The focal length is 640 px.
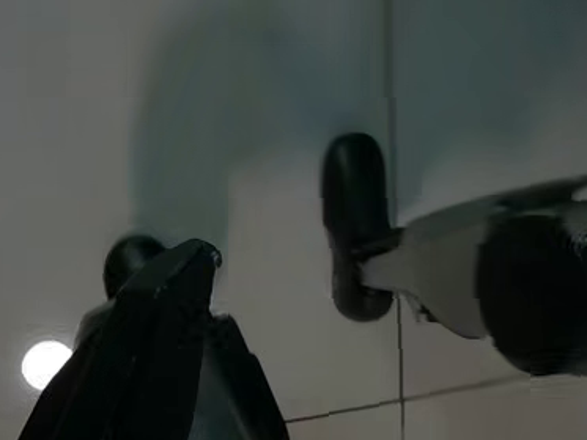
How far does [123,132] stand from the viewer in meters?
0.59

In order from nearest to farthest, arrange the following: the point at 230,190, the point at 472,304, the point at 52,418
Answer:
the point at 52,418 < the point at 472,304 < the point at 230,190

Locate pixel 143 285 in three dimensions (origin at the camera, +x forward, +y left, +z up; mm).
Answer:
(91, 20, -9)

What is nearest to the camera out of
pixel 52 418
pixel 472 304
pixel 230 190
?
pixel 52 418

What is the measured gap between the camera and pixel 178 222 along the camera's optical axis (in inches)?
24.10

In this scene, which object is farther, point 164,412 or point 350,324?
point 350,324

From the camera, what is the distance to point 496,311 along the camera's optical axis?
32.5 cm

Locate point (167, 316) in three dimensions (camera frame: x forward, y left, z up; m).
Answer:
(0.090, 0.017, -0.013)

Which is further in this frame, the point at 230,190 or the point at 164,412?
the point at 230,190

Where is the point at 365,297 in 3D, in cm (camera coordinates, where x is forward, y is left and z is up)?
(64.4, -7.2, -7.6)

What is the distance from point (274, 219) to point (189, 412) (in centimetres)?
53.6

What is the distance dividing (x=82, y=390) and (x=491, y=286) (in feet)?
0.93

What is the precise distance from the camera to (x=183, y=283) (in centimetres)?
9.7

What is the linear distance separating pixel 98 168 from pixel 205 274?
50.8 centimetres

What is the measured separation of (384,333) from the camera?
674 millimetres

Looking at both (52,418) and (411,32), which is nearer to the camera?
(52,418)

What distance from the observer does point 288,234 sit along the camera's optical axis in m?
0.64

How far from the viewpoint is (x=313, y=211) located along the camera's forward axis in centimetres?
63.9

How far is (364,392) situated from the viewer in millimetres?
678

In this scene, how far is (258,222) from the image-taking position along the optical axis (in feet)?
2.06

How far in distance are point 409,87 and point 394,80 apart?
0.02 meters

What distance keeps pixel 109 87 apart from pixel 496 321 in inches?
15.84

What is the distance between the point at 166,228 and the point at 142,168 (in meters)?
0.06
